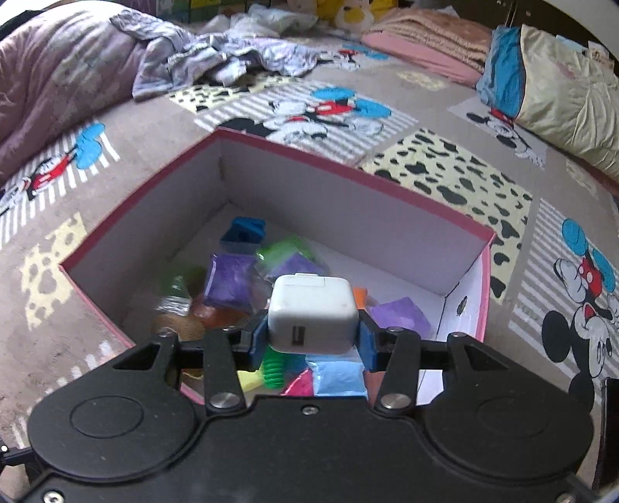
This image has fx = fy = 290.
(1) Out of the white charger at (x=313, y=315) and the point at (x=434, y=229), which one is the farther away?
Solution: The point at (x=434, y=229)
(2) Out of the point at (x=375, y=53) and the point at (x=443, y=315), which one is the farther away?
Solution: The point at (x=375, y=53)
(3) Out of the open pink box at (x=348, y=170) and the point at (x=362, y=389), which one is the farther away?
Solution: The open pink box at (x=348, y=170)
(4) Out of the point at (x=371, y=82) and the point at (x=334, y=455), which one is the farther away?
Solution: The point at (x=371, y=82)
